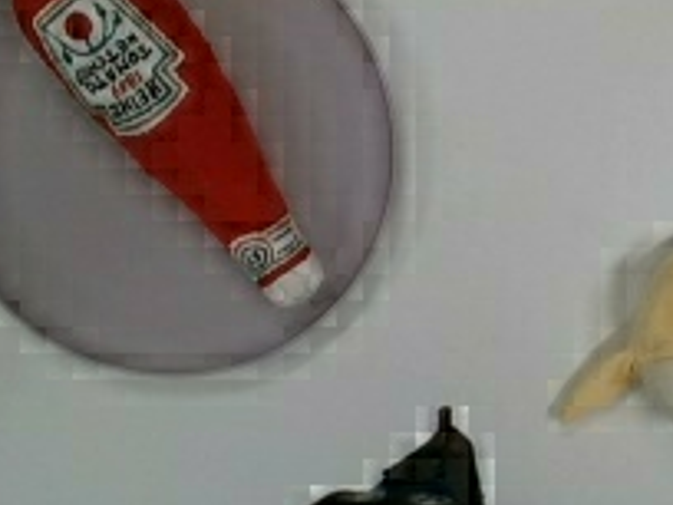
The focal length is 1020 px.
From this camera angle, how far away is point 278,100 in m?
0.533

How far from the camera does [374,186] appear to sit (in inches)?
21.19

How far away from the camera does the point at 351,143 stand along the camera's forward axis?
53.6 centimetres

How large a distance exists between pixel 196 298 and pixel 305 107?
0.114 m

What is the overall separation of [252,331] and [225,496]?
0.093 m

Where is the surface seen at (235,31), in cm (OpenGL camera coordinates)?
(-5.1, 11.3, -53.1)

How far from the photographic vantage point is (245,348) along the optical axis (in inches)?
21.16

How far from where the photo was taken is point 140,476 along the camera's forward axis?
21.86 inches

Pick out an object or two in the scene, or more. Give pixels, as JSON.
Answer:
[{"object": "white table", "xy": [529, 103]}]

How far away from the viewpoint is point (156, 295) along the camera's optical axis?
1.763ft

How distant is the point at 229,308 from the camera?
0.536m

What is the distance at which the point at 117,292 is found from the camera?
537mm

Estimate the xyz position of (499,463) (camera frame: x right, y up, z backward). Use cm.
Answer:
(8.9, -11.5, -54.8)

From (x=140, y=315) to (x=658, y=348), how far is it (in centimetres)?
27.4
